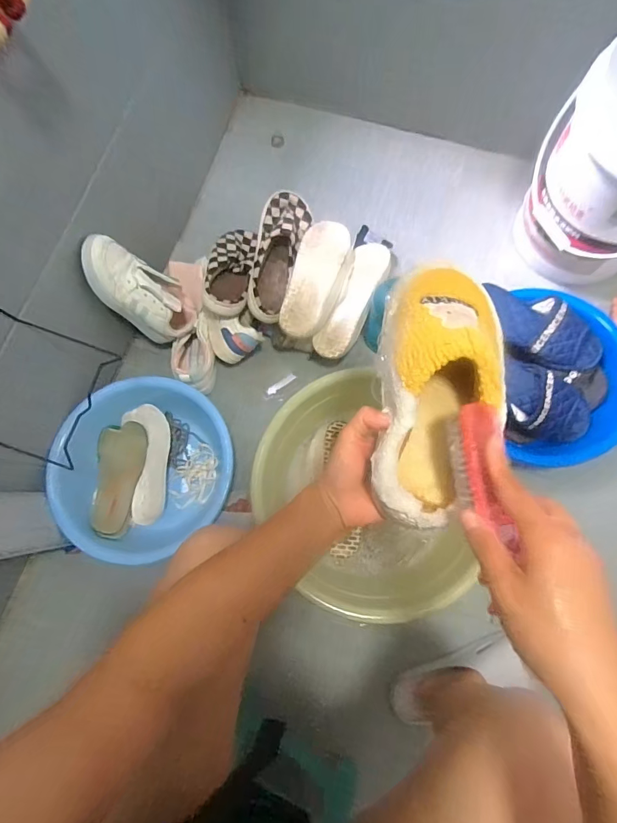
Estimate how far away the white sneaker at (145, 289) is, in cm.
77.1
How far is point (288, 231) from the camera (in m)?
0.80
